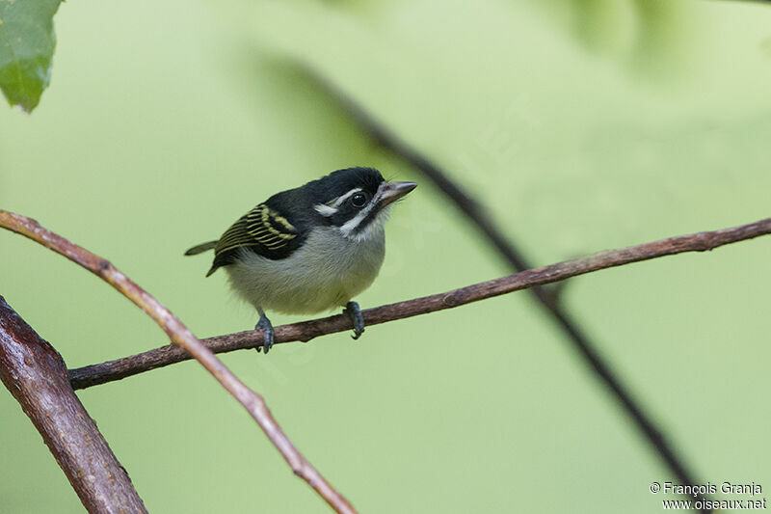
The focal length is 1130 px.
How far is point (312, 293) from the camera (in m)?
0.430
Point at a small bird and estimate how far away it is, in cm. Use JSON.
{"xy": [308, 247], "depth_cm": 43.8}
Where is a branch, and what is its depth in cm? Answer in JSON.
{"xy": [516, 263], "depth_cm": 40.2}
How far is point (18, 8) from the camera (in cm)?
28.1
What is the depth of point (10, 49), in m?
0.281
